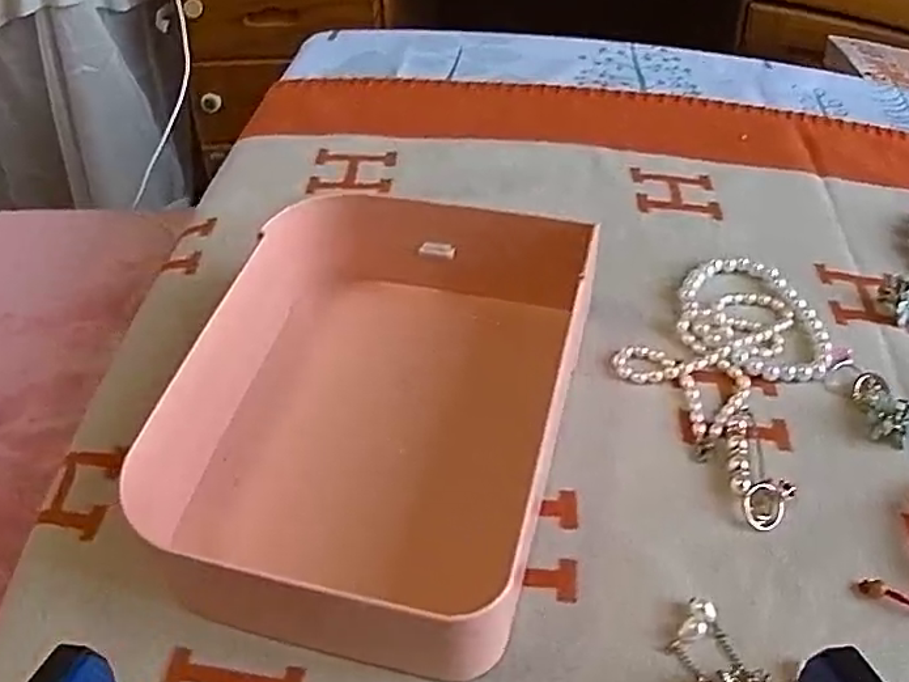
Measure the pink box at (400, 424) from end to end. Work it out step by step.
Physical size ≈ 13.9 cm
Endpoints: (176, 371), (549, 460)
Apparent size = √((549 - 176)² + (460 - 371)²) = 383 px
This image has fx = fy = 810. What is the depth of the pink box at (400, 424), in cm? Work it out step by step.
Depth = focal length · physical size / apparent size = 810 · 13.9 / 383 = 29.4 cm
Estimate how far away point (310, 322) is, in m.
0.346
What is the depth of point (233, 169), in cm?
43.1
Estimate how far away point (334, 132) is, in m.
0.453
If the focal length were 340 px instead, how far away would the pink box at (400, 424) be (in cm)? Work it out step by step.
Depth = focal length · physical size / apparent size = 340 · 13.9 / 383 = 12.3 cm
